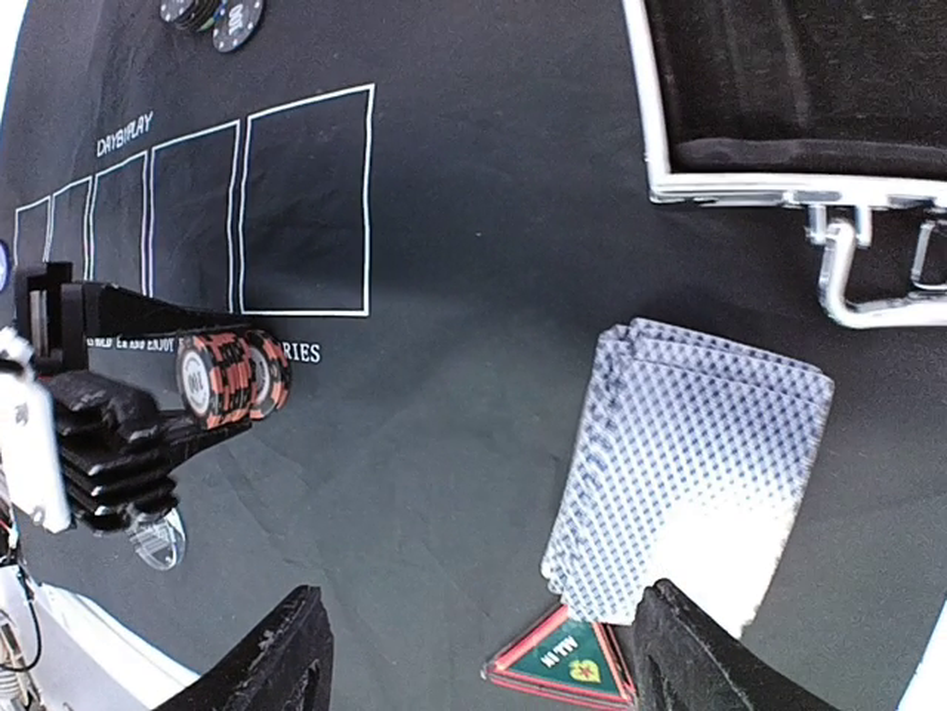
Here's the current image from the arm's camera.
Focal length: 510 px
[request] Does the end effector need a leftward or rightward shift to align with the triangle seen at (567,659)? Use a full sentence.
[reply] Relative to my fingers, the triangle seen at (567,659) is on my right.
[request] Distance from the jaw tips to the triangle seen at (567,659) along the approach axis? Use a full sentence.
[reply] The axial distance from the jaws to the triangle seen at (567,659) is 1.7 in.
